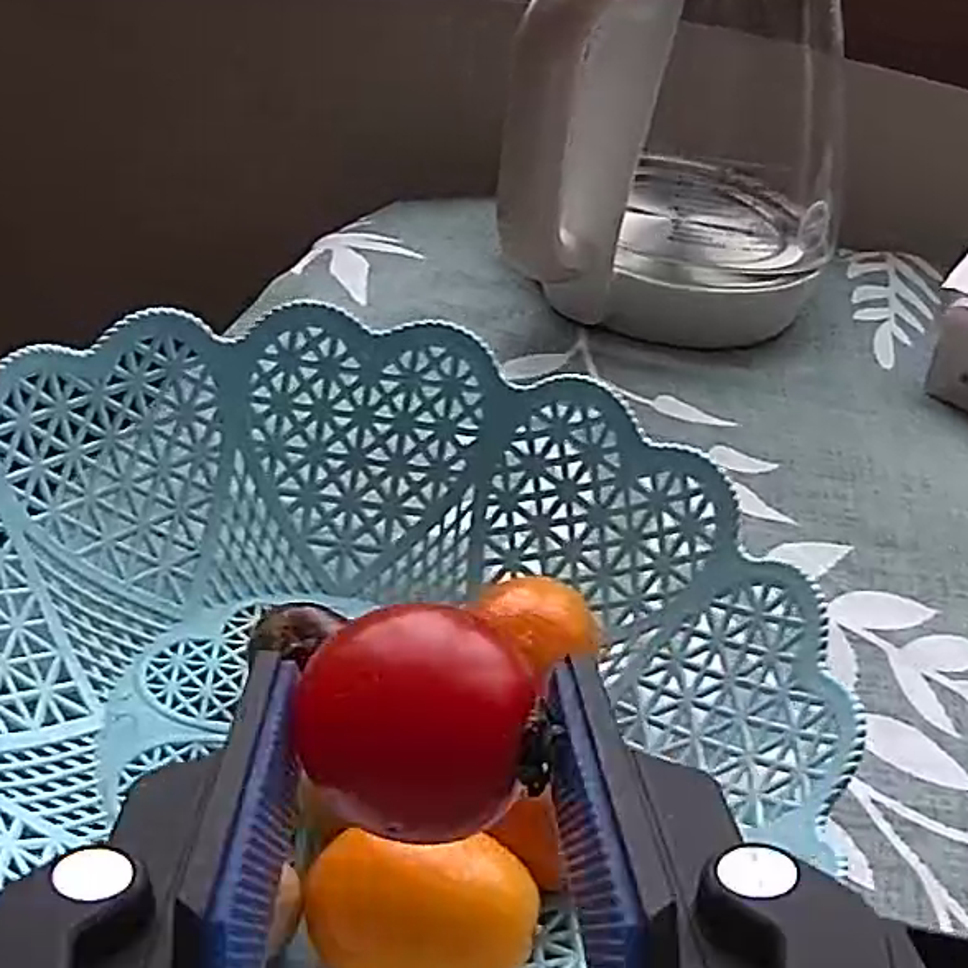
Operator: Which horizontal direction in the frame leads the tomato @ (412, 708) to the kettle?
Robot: Right.
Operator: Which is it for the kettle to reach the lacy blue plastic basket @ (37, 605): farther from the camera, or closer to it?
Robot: Closer.
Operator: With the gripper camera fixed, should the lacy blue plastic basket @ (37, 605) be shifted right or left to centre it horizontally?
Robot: Right.
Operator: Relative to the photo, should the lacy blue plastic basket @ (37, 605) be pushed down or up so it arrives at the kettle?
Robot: Up.
